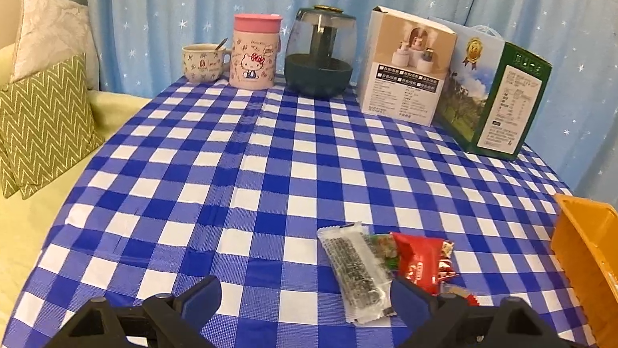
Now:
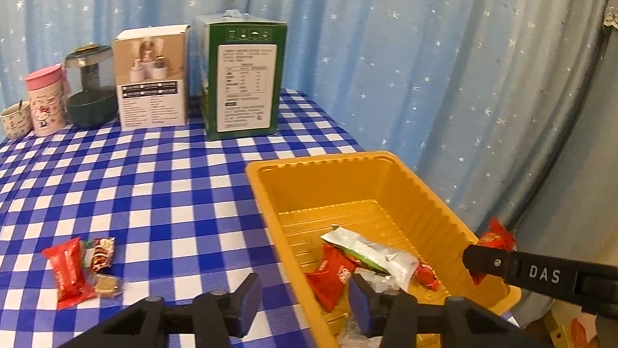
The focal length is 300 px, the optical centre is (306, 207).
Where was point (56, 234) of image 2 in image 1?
[348, 219]
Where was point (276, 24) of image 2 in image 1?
[545, 63]
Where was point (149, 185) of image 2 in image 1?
[442, 186]
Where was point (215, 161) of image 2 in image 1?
[487, 177]
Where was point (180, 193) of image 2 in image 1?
[476, 203]
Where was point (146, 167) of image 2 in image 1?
[426, 164]
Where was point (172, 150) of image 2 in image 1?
[440, 152]
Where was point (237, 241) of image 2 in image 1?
[538, 263]
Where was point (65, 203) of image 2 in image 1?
[344, 180]
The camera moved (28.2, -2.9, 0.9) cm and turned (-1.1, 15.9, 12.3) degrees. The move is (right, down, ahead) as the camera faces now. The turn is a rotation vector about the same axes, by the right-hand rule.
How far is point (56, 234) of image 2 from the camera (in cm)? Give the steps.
Match in image 1: (348, 219)
Lens distortion: too large to triangulate
Depth by eye ≈ 28.3 cm
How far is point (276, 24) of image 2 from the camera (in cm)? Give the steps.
Match in image 1: (545, 63)
Lens distortion: too large to triangulate
Depth by eye ≈ 40.8 cm
